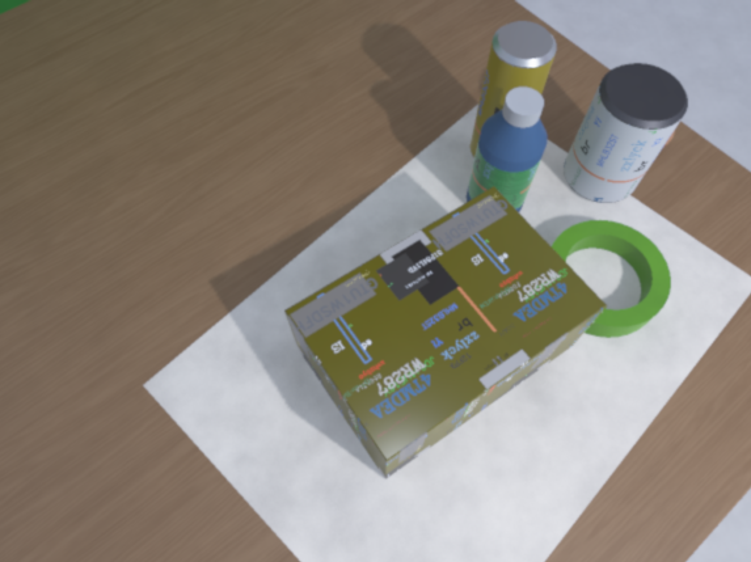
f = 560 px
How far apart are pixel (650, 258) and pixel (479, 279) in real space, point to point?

roughly 7 inches

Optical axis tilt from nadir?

roughly 28 deg

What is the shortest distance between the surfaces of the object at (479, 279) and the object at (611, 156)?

roughly 4 inches

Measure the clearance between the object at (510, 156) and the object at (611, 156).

roughly 2 inches

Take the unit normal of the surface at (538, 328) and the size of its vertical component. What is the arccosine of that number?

roughly 0 deg

